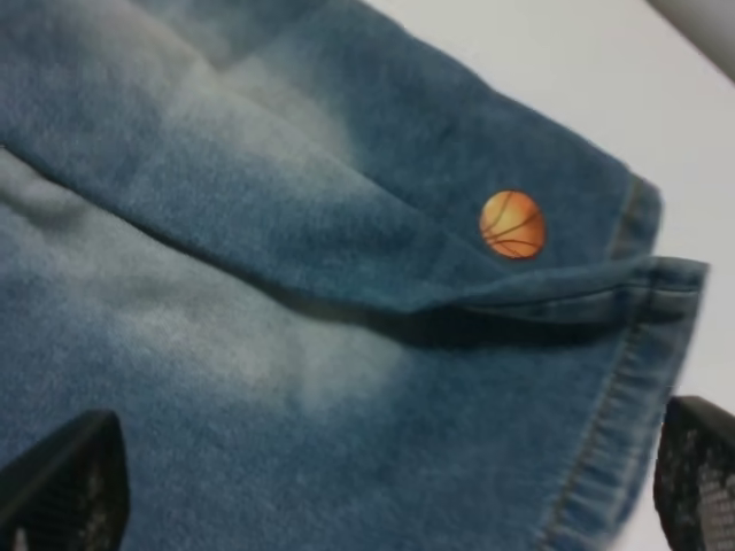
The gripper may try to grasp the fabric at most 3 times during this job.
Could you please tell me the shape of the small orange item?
Round
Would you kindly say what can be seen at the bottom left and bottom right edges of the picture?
Dark gripper fingers
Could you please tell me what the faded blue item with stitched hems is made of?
Denim fabric
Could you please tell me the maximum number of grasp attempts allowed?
3 attempts
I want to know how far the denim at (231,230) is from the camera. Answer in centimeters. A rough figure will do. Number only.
23
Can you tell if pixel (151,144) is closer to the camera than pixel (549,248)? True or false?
True
